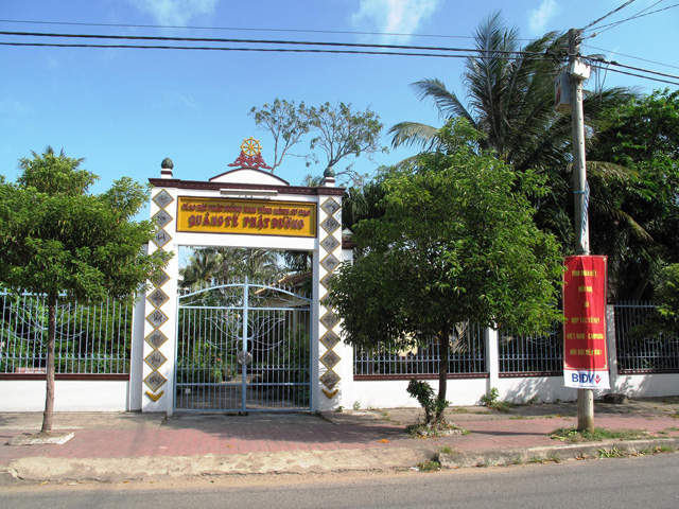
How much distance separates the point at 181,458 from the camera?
6.87 meters

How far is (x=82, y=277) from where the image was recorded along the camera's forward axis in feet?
24.5

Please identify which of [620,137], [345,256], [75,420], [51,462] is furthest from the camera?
[620,137]

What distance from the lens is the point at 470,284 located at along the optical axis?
7.87 meters

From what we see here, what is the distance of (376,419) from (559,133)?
28.6 ft

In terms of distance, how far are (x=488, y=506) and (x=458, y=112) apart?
11.5 m

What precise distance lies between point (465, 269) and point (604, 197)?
7.91m

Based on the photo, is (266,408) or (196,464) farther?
(266,408)

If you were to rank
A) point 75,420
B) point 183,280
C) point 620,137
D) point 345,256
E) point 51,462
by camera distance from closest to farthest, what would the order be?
point 51,462, point 75,420, point 345,256, point 620,137, point 183,280

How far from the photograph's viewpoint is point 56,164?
8148 millimetres

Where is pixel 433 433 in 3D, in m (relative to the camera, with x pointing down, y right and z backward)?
(2.87, 1.51, -8.56)

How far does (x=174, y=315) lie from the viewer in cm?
1075

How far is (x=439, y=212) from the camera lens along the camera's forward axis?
8383 mm

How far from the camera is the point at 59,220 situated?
7.55 m

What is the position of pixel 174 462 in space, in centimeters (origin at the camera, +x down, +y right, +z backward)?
(262, -208, -672)

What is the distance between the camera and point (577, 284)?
870 centimetres

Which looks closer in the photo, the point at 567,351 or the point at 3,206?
the point at 3,206

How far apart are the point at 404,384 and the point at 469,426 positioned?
219cm

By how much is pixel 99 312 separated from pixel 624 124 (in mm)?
14028

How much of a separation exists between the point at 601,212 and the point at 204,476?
11969 mm

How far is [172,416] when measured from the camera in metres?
10.6

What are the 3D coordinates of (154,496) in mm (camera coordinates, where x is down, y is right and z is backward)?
(2577, -1968, -5676)

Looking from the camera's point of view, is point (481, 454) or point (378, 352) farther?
point (378, 352)
